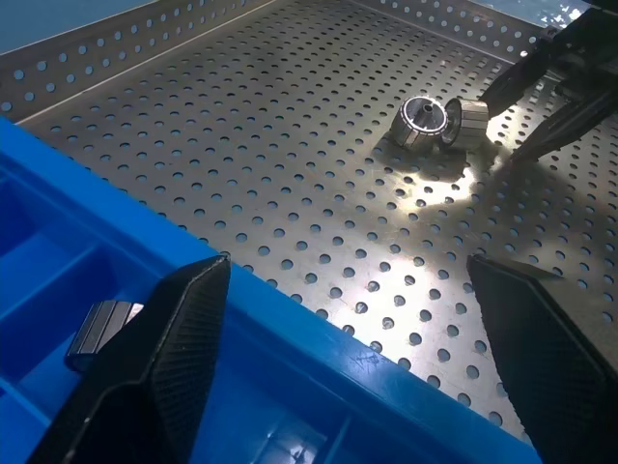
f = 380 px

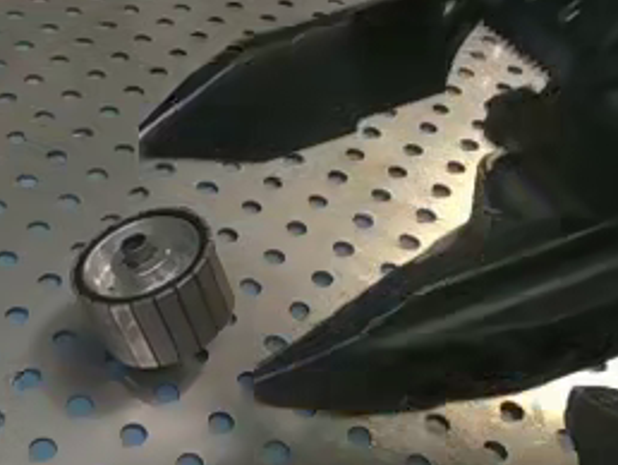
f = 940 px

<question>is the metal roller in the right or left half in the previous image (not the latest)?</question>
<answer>right</answer>
